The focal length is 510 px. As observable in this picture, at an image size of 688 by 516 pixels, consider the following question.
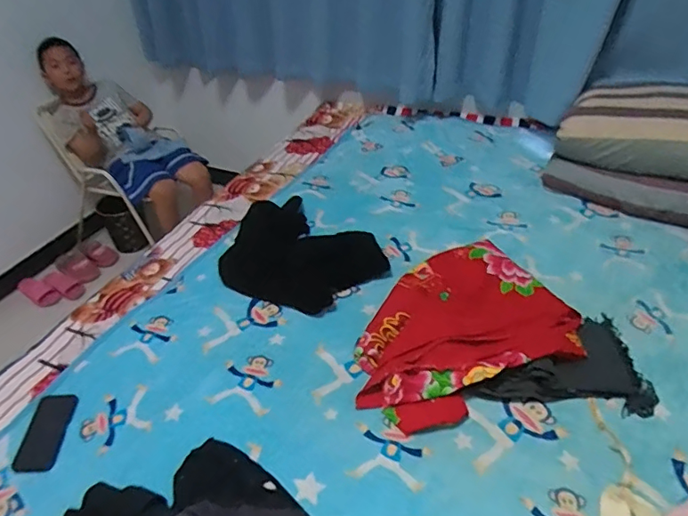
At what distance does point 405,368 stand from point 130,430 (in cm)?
57.2

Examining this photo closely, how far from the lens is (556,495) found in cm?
87.9

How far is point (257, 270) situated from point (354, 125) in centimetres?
97.8

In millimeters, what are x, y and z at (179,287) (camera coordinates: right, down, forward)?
(-451, 81, 1353)

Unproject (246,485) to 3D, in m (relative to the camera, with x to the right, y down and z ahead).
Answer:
(-0.169, 0.390, 0.860)

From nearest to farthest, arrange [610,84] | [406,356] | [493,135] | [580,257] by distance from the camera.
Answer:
[406,356] < [580,257] < [610,84] < [493,135]

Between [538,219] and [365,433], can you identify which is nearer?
[365,433]

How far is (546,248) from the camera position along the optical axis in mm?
1409

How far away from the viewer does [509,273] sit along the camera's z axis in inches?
50.07

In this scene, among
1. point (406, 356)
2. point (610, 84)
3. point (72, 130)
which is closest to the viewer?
point (406, 356)

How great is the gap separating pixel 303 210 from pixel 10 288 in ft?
5.638

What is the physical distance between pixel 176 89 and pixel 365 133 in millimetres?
1237

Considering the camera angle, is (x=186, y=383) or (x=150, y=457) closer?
(x=150, y=457)

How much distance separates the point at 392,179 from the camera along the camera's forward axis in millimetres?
1709

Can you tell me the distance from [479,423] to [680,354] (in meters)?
0.479

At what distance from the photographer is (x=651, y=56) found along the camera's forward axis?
1.643m

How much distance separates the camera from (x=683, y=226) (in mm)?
1423

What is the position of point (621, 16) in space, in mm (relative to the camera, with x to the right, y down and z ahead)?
(832, -729, 1599)

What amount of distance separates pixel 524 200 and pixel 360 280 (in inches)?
22.89

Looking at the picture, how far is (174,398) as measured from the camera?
1.027 metres

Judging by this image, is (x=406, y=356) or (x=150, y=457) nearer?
(x=150, y=457)

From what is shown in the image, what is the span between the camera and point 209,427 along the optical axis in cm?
96.6

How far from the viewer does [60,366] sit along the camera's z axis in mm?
1161
